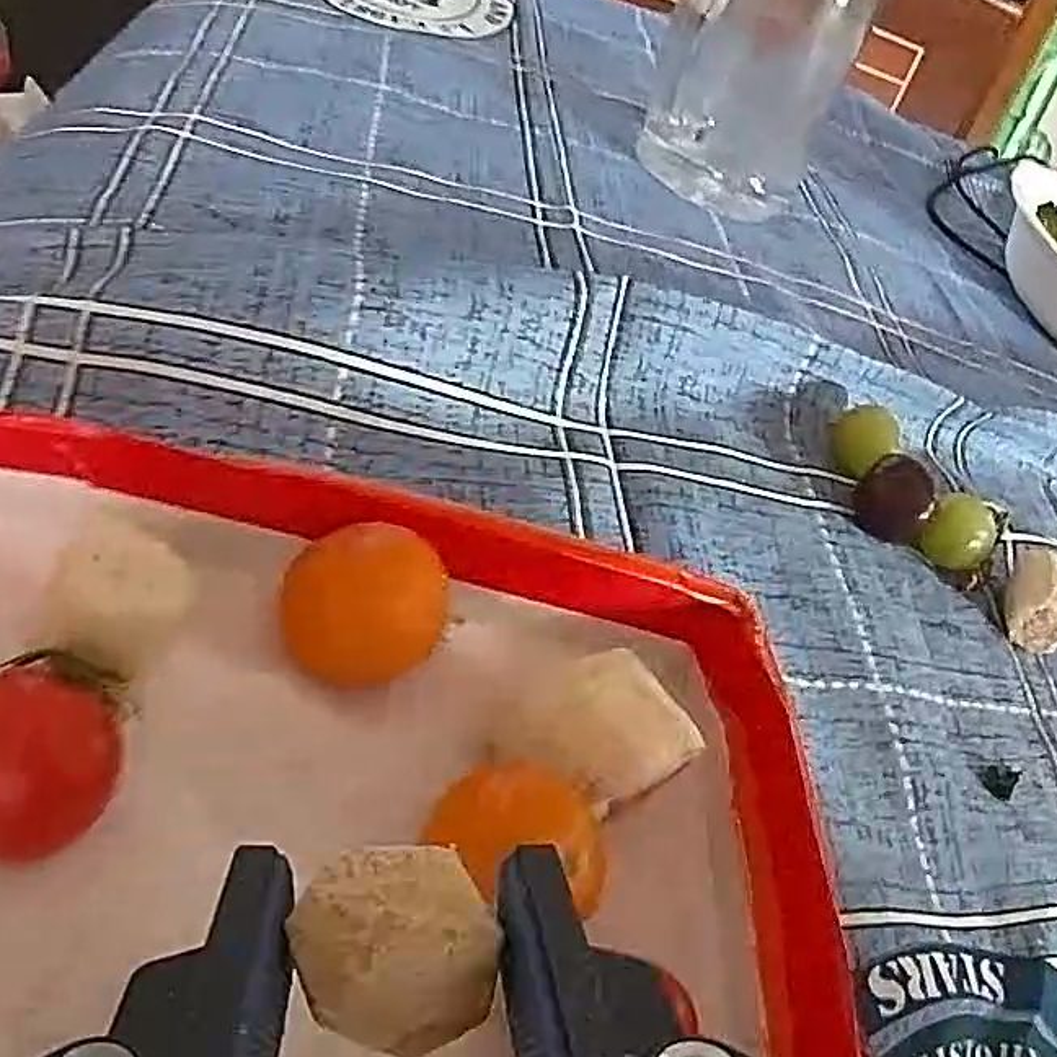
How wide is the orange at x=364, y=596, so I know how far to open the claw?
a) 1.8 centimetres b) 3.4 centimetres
b
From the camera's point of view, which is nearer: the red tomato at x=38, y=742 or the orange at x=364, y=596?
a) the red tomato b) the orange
a
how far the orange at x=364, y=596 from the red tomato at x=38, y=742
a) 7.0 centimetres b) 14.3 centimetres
a
